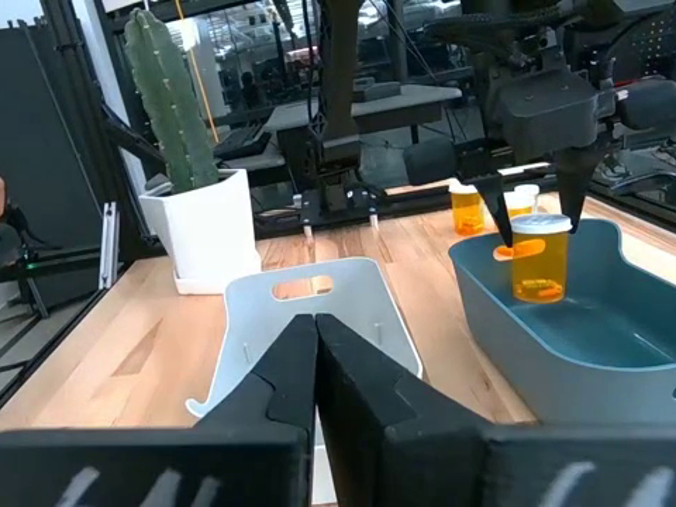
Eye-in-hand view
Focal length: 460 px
Does the grey bin at [606, 354] appear on the left or right relative to the tool tip? -> right
Find: distance between gripper tips and the white cap at [527, 224]. -> 33.4 centimeters
How far must the end effector move forward until its tips are level with the grey bin at [606, 354]? -> 20.4 centimeters
Vertically, in the tool's frame, how far is it from the tool tip's line to the grey bin at [606, 354]? -> down by 13.8 centimeters
